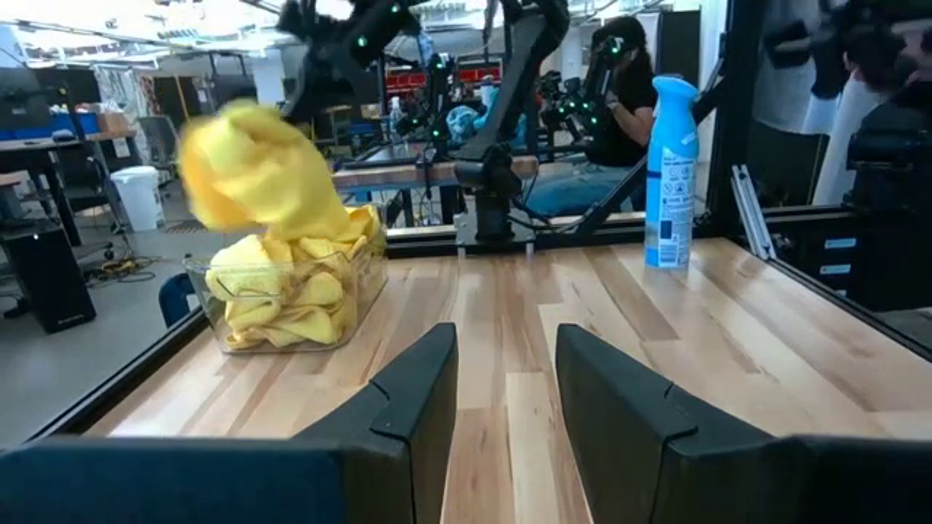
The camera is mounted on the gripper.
[request] I'd like the distance from the camera to the held yellow towel. Give it in inches. Not visible? Then just say "skip".
[reply] 19 inches.
[request] What's the depth to the pale blue spray bottle? Give it in inches. Not visible? Then just say "skip".
[reply] 23 inches.
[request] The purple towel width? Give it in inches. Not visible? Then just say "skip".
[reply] skip
